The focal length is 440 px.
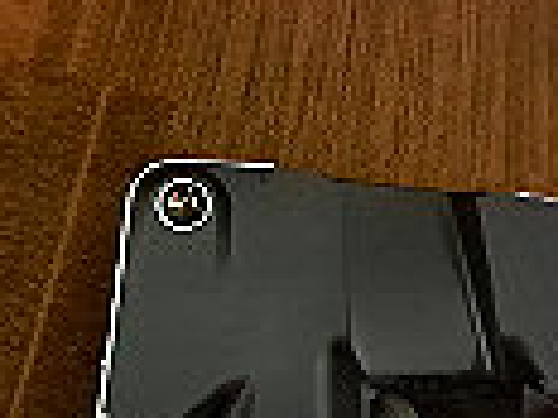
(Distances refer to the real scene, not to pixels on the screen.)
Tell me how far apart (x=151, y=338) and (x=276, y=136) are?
18.90 inches

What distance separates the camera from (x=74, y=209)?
0.69 metres

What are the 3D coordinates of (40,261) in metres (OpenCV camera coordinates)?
(-0.343, 0.077, 0.665)

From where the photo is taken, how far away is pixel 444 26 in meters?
0.99

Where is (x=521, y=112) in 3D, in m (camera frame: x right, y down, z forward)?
(0.591, -0.235, 1.016)

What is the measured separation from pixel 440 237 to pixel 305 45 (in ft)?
1.67

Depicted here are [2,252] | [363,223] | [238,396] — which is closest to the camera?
[238,396]

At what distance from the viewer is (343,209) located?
0.53 m

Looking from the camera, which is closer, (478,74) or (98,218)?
(98,218)

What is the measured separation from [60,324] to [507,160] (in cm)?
93.6

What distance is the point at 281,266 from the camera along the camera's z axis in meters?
0.45

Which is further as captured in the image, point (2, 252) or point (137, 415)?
point (2, 252)

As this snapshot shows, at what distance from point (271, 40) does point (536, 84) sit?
2.279 ft

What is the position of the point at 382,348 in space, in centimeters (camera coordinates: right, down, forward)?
(11.4, 15.3, 47.0)

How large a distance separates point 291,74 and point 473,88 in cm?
44.6

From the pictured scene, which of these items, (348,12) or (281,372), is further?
(348,12)

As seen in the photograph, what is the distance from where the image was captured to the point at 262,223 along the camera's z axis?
0.46m

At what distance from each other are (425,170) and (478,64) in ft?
1.08

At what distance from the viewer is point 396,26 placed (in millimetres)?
949

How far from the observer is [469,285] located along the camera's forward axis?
1.727 feet

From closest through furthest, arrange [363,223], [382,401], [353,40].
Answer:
[382,401], [363,223], [353,40]

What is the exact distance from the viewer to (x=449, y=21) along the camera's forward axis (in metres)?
1.00

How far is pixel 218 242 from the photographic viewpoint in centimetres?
44.9
